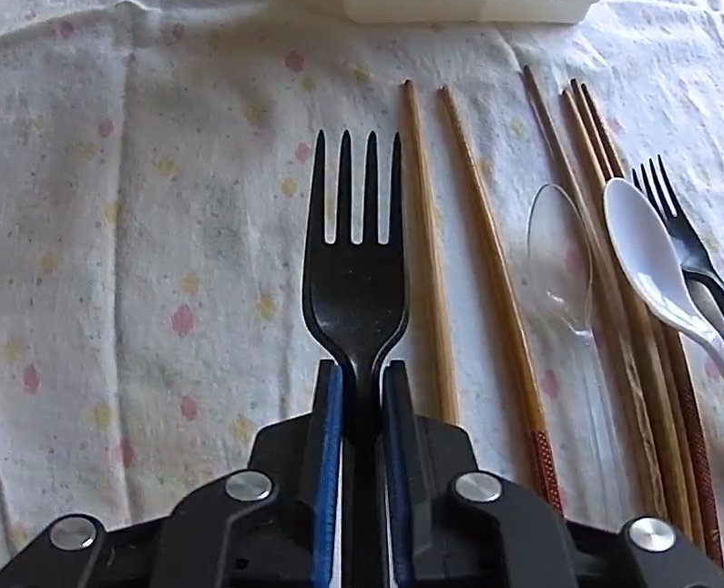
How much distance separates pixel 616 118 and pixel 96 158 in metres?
0.23

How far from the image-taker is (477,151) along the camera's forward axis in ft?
0.72

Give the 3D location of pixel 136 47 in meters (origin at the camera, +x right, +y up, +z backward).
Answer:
(-0.103, 0.110, -0.222)

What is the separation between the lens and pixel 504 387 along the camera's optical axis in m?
0.18

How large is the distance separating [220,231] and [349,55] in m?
0.10

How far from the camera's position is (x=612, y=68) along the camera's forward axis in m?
0.24

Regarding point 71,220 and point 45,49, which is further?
point 45,49

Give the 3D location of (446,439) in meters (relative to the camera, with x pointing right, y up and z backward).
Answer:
(0.014, -0.025, -0.092)

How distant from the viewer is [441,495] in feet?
0.25

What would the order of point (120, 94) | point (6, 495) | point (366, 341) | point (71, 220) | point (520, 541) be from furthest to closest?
1. point (120, 94)
2. point (71, 220)
3. point (6, 495)
4. point (366, 341)
5. point (520, 541)

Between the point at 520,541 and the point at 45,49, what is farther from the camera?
the point at 45,49

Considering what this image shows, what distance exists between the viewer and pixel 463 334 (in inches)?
7.47

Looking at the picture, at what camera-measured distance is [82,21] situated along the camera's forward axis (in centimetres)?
22.6

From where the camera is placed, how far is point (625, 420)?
0.18 m

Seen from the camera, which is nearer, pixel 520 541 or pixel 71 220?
pixel 520 541

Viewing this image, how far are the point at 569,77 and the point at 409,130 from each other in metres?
0.09

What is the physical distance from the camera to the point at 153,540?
6.9 cm

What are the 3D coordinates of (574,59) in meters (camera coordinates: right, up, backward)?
(0.104, 0.112, -0.242)

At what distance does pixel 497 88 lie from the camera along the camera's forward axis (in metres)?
0.23

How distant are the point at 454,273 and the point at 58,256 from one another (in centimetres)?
14.5

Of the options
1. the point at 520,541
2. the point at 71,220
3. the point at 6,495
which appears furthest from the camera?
the point at 71,220

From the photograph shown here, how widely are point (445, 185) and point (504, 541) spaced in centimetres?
16.5

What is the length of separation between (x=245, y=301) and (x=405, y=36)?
0.14m
